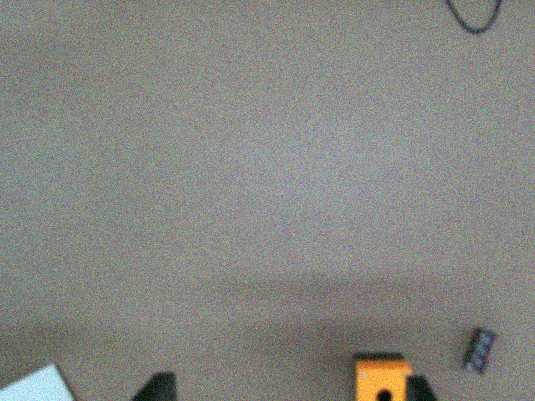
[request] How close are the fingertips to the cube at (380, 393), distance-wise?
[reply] 15.9 in.
